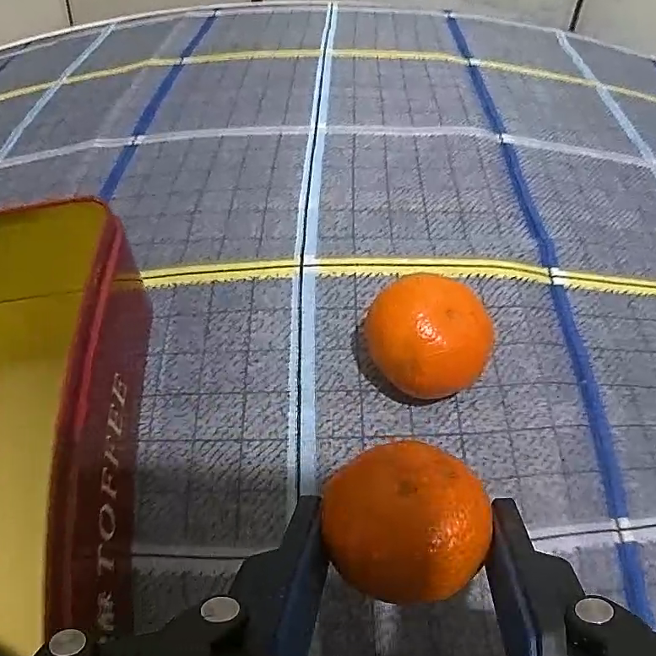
**Jaw opening for the orange fruit at 403,511 (inches)?**
~1.4 inches

**Depth to the orange fruit at 403,511, please. Report lengths in inches.**
~4.1 inches

